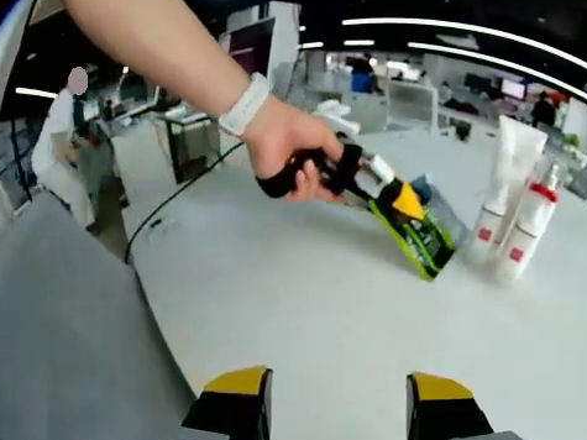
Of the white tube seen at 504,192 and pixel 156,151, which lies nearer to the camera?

The white tube seen at 504,192.

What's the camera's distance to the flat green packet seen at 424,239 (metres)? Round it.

0.27 metres.

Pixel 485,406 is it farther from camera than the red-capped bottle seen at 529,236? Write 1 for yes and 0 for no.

0

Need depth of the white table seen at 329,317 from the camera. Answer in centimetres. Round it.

22 centimetres.

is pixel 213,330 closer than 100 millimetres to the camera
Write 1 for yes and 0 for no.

0

